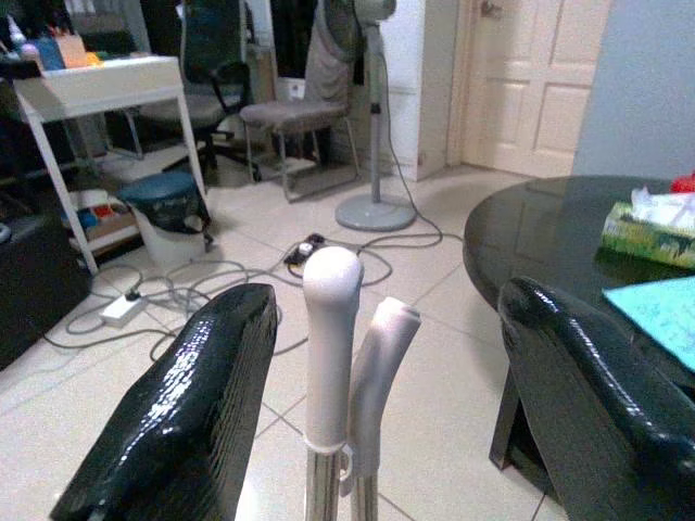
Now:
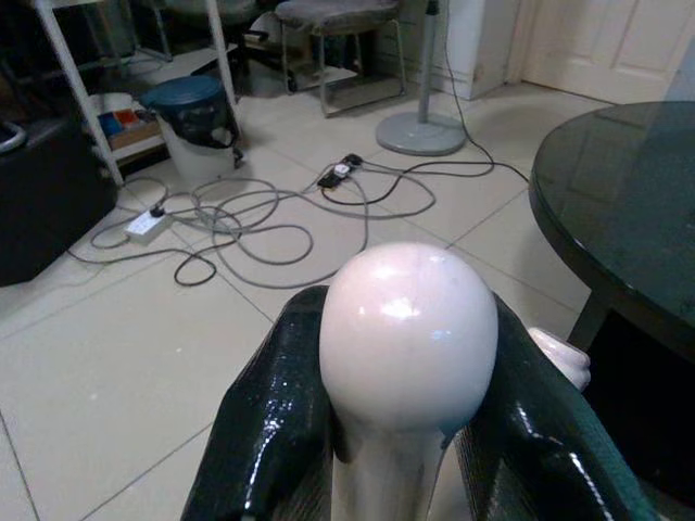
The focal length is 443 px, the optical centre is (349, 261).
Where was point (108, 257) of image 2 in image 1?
[83, 342]
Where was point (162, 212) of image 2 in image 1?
[137, 295]
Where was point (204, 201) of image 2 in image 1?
[177, 283]
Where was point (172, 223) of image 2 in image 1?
[146, 305]
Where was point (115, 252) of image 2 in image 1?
[91, 336]
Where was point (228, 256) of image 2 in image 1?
hidden
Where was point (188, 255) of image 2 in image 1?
[163, 334]
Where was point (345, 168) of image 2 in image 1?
[309, 246]
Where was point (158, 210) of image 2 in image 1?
[133, 294]
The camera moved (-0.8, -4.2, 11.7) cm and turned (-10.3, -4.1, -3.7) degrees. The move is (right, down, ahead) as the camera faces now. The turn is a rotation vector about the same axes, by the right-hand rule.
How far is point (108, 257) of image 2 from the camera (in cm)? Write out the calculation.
Same point in image 1: (83, 342)
Lens distortion: small
With the camera's turn undone = (83, 342) rotated by (10.3, 4.1, 3.7) degrees = (126, 245)
Parallax in x = 126 − 108 = 18 px
Pixels from centre = 126 − 349 = -223 px
Depth = (focal length × move right − pixels from centre × move ahead) / parallax = (443 × (-0.8) − (-223) × 11.7) / 18 = (-354.4 − (-2609.1)) / 18 = 2254.7 / 18 = 125.3 cm
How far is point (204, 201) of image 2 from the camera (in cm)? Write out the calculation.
Same point in image 1: (177, 283)
Lens distortion: small
With the camera's turn undone = (177, 283) rotated by (10.3, 4.1, 3.7) degrees = (213, 193)
Parallax in x = 213 − 204 = 9 px, too small to triangulate
Estimated depth ≈ 148.0 cm
